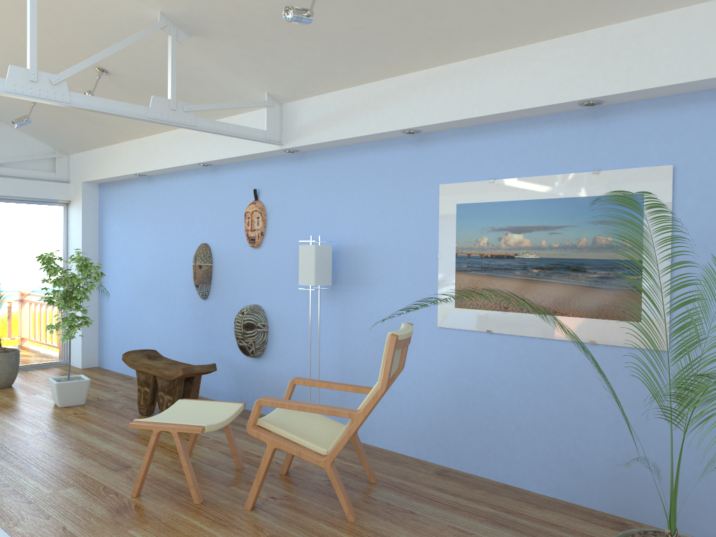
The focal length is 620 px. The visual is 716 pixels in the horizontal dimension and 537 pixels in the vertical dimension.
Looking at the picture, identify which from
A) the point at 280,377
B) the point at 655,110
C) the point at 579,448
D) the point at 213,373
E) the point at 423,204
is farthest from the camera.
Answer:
the point at 213,373

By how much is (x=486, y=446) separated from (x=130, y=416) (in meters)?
3.04

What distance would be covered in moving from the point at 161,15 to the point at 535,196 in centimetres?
267

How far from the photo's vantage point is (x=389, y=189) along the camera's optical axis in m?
4.37

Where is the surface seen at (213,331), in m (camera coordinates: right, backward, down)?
(-1.36, -5.84, 0.59)

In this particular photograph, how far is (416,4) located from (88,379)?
14.1 ft

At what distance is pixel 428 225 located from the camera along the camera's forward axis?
4.14 meters

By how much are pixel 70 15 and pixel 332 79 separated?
193 centimetres

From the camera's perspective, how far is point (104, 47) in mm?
4726

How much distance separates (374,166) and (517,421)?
6.54 ft

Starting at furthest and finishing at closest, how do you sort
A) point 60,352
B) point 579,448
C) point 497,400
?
point 60,352 > point 497,400 > point 579,448

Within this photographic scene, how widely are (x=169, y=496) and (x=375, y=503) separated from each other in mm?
1166

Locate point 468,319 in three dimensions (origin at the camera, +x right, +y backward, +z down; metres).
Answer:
(0.70, -3.92, 0.33)

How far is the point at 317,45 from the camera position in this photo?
3.95 metres

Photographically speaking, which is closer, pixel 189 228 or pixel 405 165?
pixel 405 165

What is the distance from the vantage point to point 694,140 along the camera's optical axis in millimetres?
3046

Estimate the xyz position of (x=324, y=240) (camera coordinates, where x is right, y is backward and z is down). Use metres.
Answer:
(-0.26, -4.81, -0.22)

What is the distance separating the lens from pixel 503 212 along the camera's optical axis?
3.75m

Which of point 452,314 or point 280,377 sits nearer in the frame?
point 452,314

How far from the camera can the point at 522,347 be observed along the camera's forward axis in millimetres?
3681

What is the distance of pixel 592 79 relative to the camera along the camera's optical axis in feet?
10.4

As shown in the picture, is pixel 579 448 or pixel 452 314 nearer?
pixel 579 448

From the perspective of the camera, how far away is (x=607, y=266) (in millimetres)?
3330
